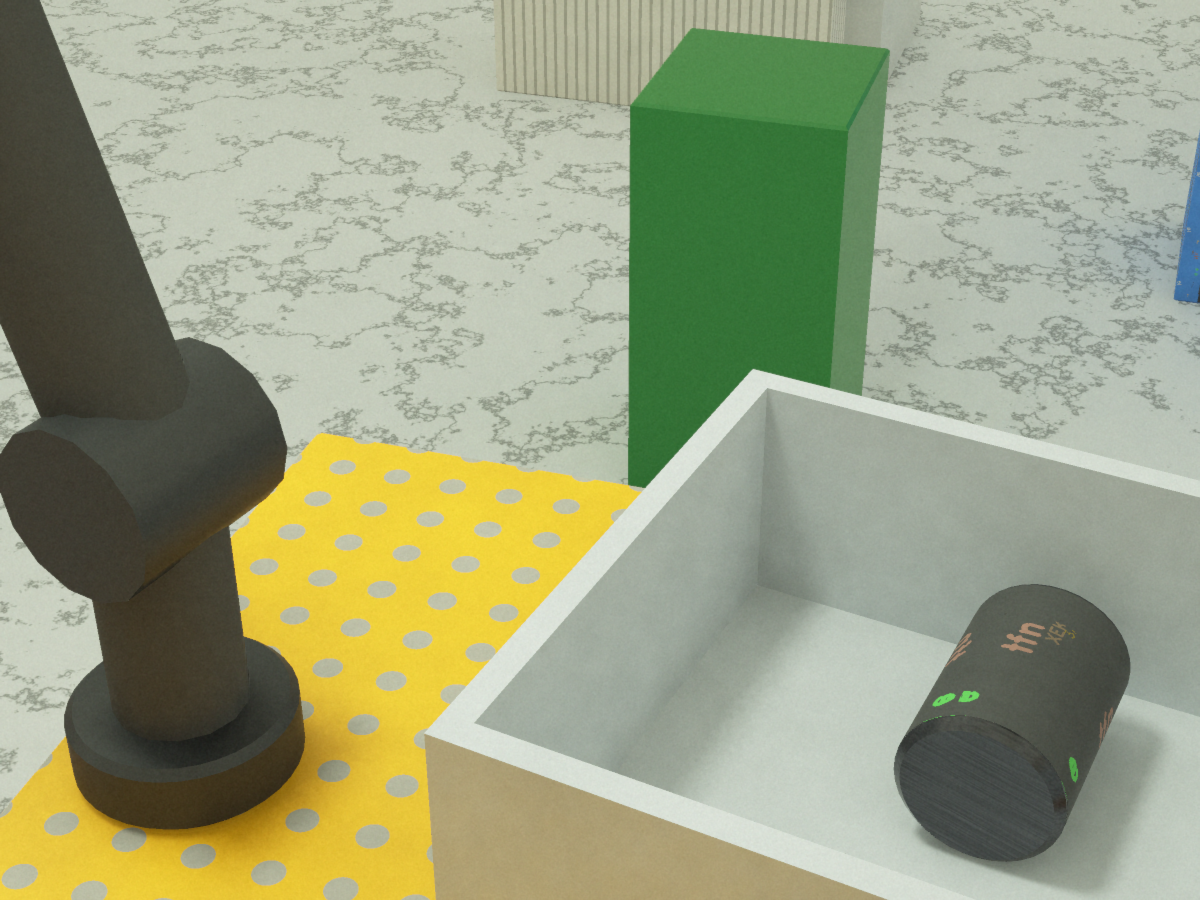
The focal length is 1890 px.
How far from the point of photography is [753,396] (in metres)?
0.897

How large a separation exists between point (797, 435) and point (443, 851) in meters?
0.290

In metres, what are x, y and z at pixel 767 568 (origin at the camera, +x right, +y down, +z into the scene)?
(0.085, 0.060, 0.958)

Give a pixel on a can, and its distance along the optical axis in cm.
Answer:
(1013,723), 76.5 cm

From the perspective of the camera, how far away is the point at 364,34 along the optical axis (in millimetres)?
4052

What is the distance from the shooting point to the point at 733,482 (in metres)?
0.894

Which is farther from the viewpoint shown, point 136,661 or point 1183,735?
point 1183,735

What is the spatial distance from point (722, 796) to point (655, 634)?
3.04 inches

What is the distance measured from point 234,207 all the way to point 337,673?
99.36 inches

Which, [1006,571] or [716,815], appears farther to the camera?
[1006,571]

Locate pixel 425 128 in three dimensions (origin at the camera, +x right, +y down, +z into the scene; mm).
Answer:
(-334, -615, 3619)

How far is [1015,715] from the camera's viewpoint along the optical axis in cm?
76.9

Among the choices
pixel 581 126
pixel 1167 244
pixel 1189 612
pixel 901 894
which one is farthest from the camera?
pixel 581 126

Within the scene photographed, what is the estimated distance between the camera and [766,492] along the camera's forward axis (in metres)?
0.934

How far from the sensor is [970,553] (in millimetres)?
895

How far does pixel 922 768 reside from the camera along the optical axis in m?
0.787

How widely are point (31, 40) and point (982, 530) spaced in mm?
471

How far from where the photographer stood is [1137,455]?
8.641ft
